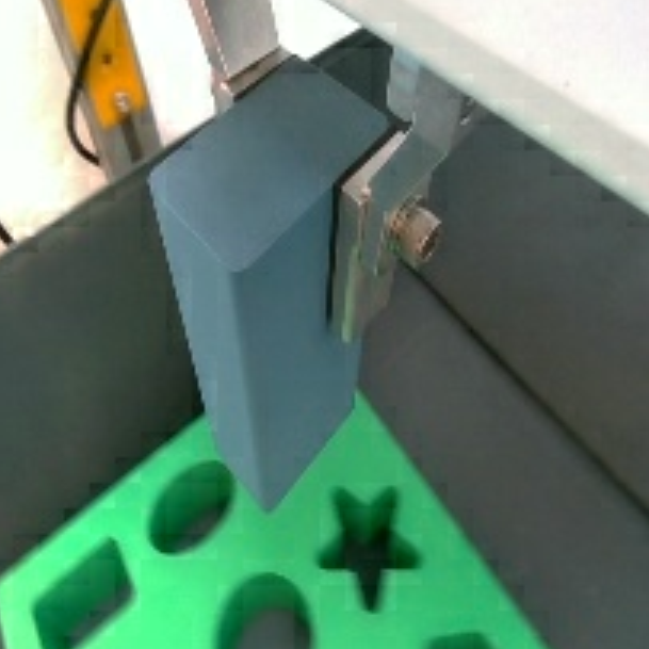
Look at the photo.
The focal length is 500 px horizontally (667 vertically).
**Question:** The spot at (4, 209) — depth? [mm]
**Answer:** It's roughly 344 mm from the lens.

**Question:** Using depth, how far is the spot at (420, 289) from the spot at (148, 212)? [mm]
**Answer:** Straight line: 230 mm.

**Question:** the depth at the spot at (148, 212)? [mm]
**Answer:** About 299 mm.

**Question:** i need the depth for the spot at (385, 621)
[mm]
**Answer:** Maybe 255 mm.

